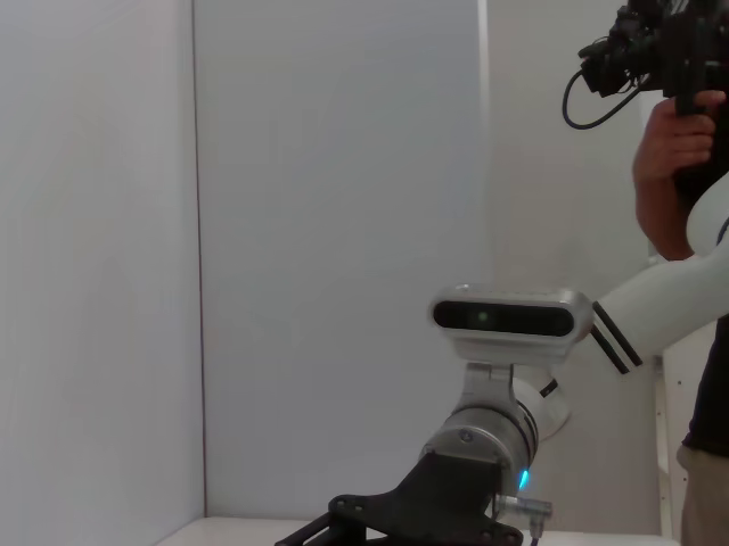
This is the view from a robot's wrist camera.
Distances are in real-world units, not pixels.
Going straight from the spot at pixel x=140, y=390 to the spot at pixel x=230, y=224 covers 23 centimeters.
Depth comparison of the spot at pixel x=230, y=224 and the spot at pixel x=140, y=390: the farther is the spot at pixel x=230, y=224.
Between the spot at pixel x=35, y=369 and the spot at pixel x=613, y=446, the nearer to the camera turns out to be the spot at pixel x=35, y=369.
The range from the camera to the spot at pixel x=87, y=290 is 67 centimeters.
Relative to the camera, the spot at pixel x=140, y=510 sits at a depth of 75 centimeters.
